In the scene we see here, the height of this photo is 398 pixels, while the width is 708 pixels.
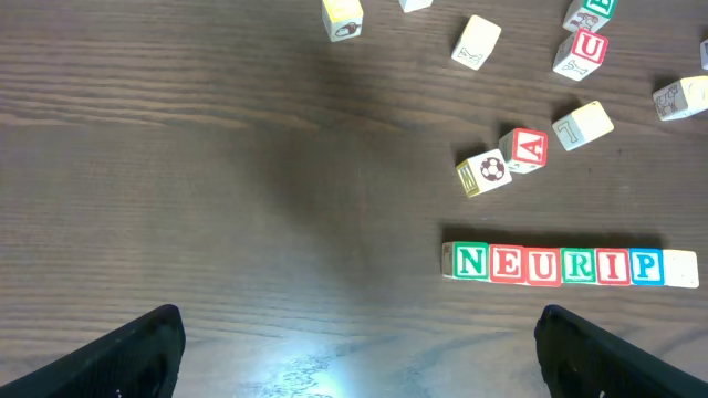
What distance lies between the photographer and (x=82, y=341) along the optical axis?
283mm

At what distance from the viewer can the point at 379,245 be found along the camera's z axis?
31.2 centimetres

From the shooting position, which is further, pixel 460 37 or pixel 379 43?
pixel 379 43

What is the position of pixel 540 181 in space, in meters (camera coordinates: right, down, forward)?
(0.171, -0.016, 0.333)

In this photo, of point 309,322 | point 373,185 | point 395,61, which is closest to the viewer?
point 309,322

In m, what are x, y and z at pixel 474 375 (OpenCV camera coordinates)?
(0.098, 0.148, 0.300)

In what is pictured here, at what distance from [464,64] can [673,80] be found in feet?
0.716

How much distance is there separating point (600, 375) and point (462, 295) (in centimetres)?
25.2

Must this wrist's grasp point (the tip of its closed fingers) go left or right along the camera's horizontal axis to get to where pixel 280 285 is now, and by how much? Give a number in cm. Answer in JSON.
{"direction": "left", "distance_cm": 6.3}

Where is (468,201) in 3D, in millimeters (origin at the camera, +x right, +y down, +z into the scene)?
(101, 2, 325)

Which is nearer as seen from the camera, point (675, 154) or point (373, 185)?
point (373, 185)

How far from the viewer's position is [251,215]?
0.309 m

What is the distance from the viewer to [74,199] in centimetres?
30.0

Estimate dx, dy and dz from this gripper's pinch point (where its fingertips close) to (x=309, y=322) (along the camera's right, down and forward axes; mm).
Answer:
(-39, 68, 202)

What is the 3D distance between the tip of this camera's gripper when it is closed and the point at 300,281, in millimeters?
215

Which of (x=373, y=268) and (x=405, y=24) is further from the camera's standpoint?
(x=405, y=24)

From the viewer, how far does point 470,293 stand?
311mm

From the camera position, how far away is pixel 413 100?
1.106 feet

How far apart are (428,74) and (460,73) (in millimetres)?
32

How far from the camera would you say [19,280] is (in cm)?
28.7

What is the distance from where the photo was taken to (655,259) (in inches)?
11.67

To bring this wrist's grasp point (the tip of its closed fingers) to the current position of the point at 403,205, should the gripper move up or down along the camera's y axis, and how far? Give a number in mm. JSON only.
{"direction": "up", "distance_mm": 29}

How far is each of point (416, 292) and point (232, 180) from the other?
0.186 m

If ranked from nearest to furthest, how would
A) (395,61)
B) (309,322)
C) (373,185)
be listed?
(309,322), (373,185), (395,61)

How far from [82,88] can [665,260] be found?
1.720ft

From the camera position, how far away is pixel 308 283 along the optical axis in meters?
0.303

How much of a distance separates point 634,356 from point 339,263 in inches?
9.91
